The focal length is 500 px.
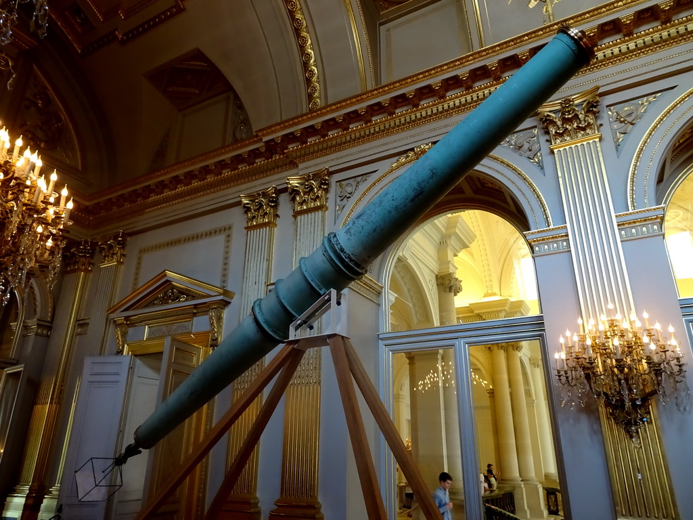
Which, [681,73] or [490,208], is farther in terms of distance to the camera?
[490,208]

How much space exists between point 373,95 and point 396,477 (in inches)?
172

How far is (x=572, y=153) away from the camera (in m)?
4.89

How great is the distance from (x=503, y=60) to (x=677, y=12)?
5.31 ft

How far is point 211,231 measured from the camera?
7.21 meters

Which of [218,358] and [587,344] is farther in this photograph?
[587,344]

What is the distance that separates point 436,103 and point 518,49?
1024 mm

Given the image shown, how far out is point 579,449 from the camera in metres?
4.04

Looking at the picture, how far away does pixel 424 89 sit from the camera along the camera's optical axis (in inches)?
229

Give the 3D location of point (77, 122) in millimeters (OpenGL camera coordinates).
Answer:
(-4780, 2435, -8891)

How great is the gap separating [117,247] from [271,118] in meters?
3.31

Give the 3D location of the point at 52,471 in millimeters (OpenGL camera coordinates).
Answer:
(-4114, -2959, -7000)

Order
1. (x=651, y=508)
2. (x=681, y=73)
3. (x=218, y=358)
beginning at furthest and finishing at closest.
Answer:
(x=681, y=73), (x=651, y=508), (x=218, y=358)

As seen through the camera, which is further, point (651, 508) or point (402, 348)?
point (402, 348)

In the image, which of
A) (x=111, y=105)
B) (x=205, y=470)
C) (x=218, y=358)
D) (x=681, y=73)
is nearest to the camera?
(x=218, y=358)

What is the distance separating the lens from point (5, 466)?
725cm

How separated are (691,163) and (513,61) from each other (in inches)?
82.1

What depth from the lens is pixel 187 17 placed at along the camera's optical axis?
288 inches

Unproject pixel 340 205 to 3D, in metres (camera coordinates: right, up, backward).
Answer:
(-0.08, 0.67, -6.16)

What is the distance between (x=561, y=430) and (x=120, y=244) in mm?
6906

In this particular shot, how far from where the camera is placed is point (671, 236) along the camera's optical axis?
21.7 ft

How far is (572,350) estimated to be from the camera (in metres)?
4.18

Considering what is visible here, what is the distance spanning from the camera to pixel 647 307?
4.14m
